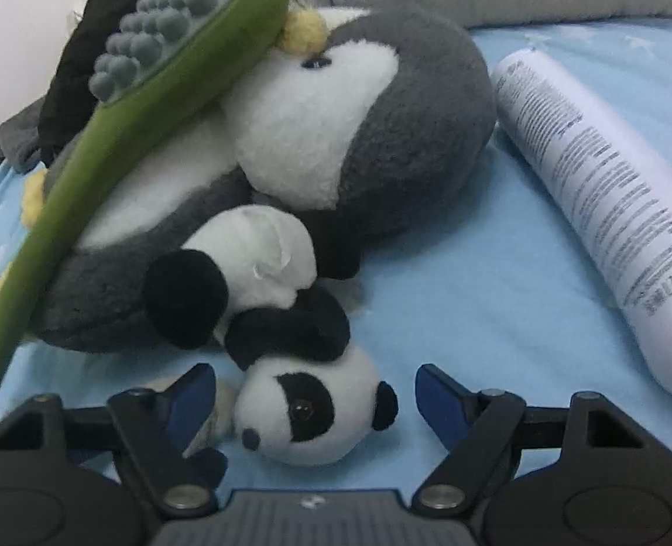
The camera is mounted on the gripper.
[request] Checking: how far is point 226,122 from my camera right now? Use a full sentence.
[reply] From the lens, point 226,122 is about 20.1 cm away.
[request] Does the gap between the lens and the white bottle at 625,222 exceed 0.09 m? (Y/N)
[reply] Y
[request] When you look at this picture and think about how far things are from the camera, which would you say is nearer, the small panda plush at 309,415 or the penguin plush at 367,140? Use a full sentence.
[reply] Comparing how far the small panda plush at 309,415 and the penguin plush at 367,140 are from the camera, the nearer is the small panda plush.
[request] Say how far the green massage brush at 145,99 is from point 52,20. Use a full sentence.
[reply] The real-world distance between the green massage brush at 145,99 and point 52,20 is approximately 178.1 cm.
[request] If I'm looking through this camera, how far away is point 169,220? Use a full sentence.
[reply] The depth of point 169,220 is 19.6 cm.
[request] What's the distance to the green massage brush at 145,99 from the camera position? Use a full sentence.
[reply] From where the picture was taken, the green massage brush at 145,99 is about 17.5 cm away.
